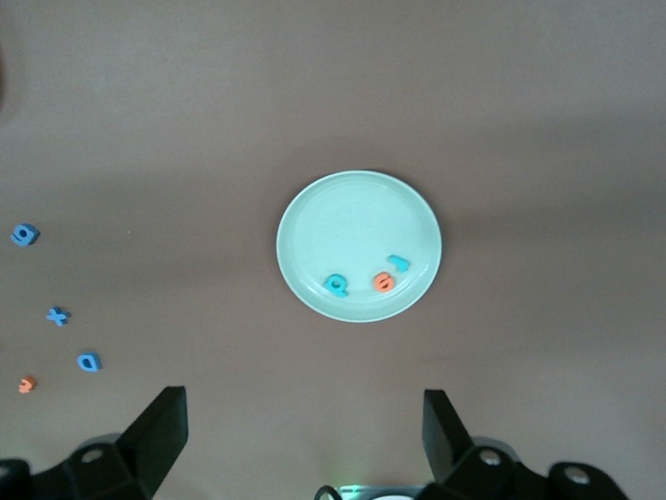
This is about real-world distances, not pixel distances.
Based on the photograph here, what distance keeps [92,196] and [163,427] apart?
0.479m

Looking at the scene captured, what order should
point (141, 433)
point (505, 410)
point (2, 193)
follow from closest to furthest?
1. point (141, 433)
2. point (2, 193)
3. point (505, 410)

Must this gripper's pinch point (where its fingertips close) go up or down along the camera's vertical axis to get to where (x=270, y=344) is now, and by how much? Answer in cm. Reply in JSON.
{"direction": "down", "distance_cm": 7.4}

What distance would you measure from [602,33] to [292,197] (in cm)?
36.4

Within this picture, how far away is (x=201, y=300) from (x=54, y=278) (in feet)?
0.703

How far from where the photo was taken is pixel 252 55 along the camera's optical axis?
43.2 centimetres

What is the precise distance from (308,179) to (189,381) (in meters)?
0.375

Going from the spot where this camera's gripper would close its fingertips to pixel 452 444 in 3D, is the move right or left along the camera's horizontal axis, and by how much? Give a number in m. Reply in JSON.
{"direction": "right", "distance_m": 0.044}

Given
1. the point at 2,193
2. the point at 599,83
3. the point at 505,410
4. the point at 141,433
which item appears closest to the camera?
the point at 141,433

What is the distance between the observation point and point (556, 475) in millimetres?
96

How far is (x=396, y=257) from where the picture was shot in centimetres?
50.3

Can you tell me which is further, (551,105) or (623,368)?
(623,368)

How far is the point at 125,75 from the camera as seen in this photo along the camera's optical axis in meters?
0.451

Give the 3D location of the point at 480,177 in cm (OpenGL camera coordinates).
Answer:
(16.6, 8.5, -46.2)

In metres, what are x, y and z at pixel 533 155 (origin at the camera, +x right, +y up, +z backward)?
(0.221, 0.107, -0.448)

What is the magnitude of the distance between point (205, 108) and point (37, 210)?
27.7 cm

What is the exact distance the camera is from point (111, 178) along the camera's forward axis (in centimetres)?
50.1

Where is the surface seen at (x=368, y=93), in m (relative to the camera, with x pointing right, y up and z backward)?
(0.036, 0.172, -0.437)

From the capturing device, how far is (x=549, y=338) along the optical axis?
1.759 feet

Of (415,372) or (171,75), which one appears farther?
(415,372)

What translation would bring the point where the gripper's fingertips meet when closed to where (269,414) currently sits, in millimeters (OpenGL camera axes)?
(-95, -197, -471)

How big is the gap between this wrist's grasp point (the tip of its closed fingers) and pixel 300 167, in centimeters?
35.1

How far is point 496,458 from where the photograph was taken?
0.335 ft

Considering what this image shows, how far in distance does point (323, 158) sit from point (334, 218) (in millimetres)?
72

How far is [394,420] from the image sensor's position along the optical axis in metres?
0.619

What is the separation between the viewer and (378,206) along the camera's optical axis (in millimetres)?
482

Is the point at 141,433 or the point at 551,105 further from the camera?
the point at 551,105
